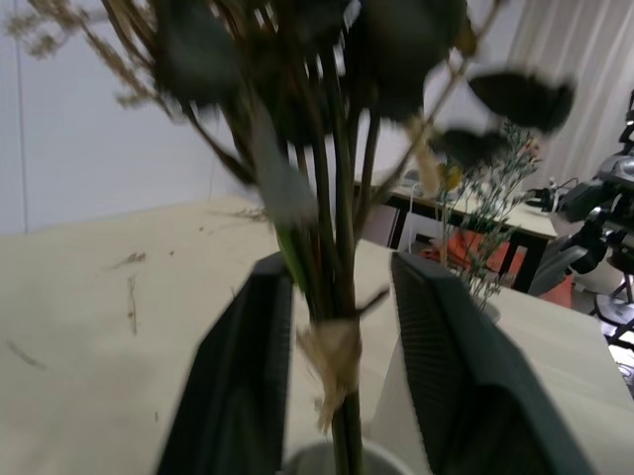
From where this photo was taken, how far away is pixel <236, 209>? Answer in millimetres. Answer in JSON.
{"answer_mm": 799}
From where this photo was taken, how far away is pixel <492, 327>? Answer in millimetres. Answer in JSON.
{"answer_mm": 67}
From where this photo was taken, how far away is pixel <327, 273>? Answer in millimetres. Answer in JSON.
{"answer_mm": 95}
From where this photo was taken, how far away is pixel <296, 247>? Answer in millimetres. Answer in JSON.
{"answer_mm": 90}
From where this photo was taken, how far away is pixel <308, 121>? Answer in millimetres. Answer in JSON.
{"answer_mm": 85}
